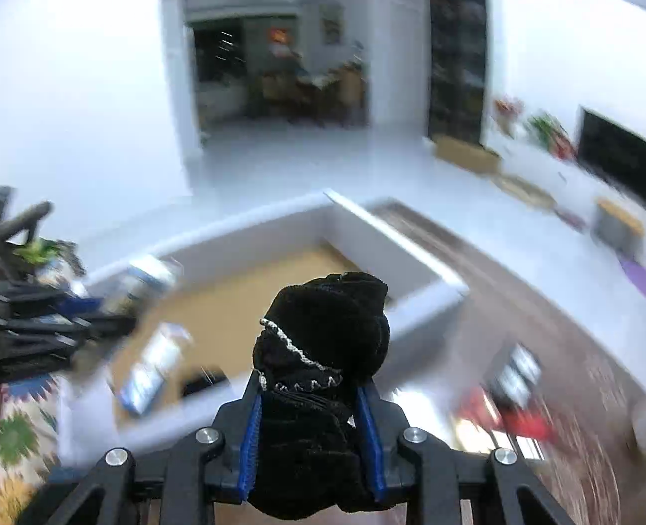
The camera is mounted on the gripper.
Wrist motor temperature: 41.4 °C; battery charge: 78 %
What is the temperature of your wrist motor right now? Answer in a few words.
41.4 °C

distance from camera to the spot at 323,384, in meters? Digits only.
0.102

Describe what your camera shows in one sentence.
A black gripper holds a soft black fabric item with a light beaded-looking trim above an open white box with a few items in it, in a bright room with a glossy pale floor, a patterned rug and a dark screen at the right.

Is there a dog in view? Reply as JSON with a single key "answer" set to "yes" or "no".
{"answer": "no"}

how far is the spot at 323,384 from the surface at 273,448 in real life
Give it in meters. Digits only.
0.029

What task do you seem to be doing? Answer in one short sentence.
I seem to be picking up items and sorting them into or out of a white box.

